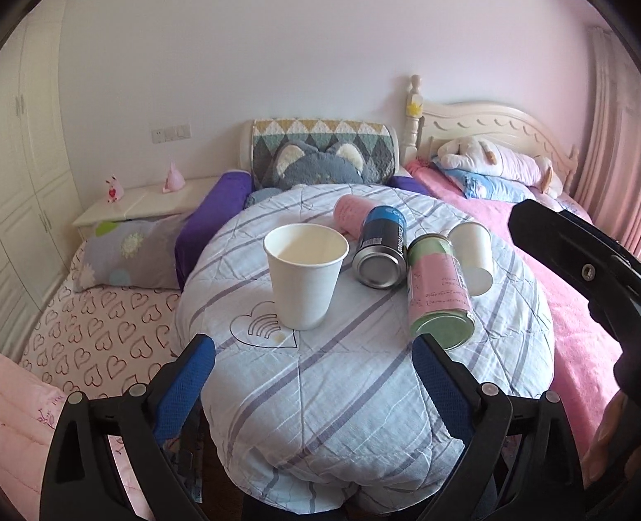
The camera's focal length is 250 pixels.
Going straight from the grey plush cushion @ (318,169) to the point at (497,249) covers 77.3 cm.
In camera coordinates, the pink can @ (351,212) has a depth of 37.7 cm.
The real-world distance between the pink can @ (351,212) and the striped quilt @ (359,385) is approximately 25.2 cm.
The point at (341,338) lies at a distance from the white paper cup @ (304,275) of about 8.7 cm.
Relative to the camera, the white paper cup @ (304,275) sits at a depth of 20.1 cm.
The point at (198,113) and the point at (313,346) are 137.7 cm apart.
